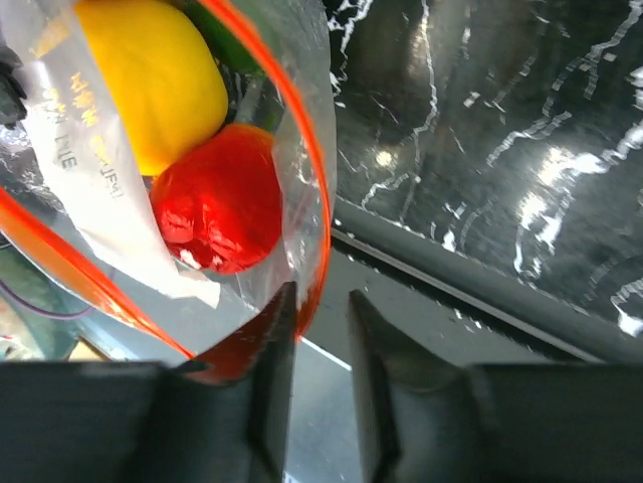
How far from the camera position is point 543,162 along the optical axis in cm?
19.6

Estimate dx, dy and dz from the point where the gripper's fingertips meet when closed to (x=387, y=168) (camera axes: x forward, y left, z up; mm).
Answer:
(96, -40, 67)

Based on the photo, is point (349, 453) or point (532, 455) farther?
point (349, 453)

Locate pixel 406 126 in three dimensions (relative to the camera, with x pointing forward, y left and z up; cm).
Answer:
(22.5, -4.6, 6.8)

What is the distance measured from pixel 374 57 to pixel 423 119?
4.3 cm

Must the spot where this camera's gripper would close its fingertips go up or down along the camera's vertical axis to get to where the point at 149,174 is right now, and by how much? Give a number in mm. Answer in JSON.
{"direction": "up", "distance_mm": 55}

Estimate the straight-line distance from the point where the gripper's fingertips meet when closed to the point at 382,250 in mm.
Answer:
145

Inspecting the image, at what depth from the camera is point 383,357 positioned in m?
0.08

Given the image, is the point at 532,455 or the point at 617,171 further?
the point at 617,171

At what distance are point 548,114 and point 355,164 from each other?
0.368 feet

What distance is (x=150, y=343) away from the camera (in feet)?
2.08

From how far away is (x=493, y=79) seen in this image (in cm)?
18.9

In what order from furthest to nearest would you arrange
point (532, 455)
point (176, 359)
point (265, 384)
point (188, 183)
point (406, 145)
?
1. point (176, 359)
2. point (406, 145)
3. point (188, 183)
4. point (265, 384)
5. point (532, 455)

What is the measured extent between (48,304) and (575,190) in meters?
0.89

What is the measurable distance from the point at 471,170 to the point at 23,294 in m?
0.84

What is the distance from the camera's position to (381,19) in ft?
0.67

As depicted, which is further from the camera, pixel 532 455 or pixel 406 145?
pixel 406 145

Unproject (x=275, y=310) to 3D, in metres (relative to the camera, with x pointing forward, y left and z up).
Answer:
(0.118, 0.015, -0.019)

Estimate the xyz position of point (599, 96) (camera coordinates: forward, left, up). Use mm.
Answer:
(170, -120, 65)

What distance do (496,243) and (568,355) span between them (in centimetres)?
9.0

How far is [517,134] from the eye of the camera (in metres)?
0.20

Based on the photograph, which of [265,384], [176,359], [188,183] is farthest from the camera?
[176,359]

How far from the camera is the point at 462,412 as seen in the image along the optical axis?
38mm

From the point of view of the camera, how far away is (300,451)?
528 millimetres

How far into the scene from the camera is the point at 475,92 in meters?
0.20

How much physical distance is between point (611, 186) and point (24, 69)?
0.773 feet

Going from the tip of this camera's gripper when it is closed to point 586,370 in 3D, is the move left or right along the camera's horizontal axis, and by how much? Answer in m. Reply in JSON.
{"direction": "right", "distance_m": 0.024}
